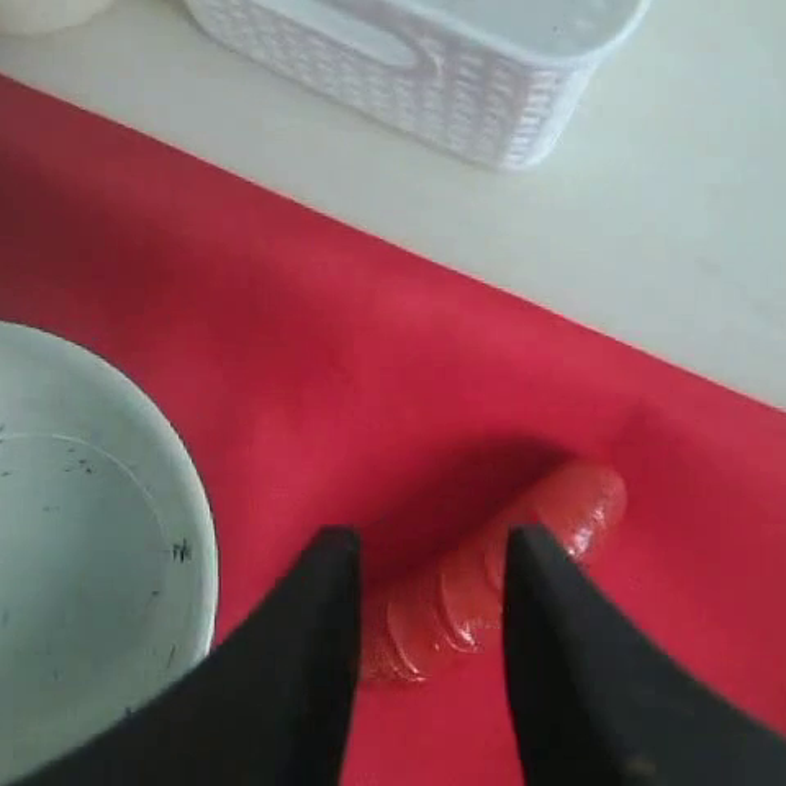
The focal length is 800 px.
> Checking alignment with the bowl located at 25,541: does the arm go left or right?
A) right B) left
B)
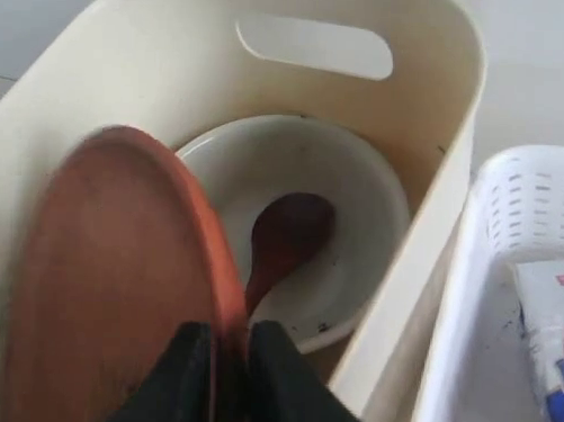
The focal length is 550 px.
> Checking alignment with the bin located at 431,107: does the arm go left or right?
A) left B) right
B)
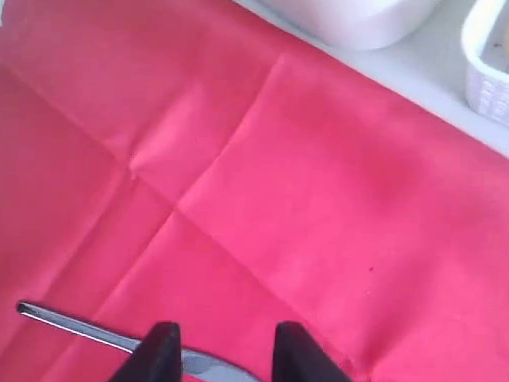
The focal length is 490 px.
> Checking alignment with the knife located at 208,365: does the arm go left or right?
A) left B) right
A)
